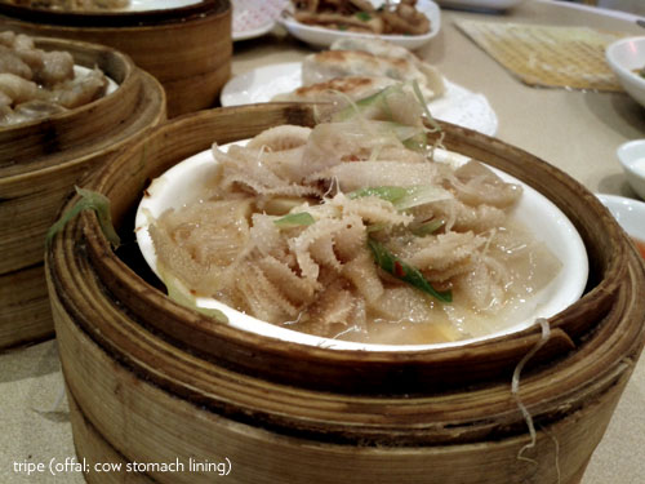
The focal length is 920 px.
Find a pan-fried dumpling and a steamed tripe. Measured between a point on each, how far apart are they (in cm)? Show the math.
Pan-fried dumpling: pixel (369, 69), depth ≈ 49.3 cm
Steamed tripe: pixel (359, 232), depth ≈ 23.9 cm
Offset in the image plane ≈ 9.2 cm
Depth offset = 49.3 - 23.9 = 25.4 cm
Straight-line distance = √(offset in the image plane² + depth offset²) = √(9.2² + 25.4²) = 27.0 cm
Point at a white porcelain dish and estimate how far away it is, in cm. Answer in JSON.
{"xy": [526, 208], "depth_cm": 27.9}
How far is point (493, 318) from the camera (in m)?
0.243
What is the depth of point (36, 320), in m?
0.316
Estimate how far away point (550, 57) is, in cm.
63.0
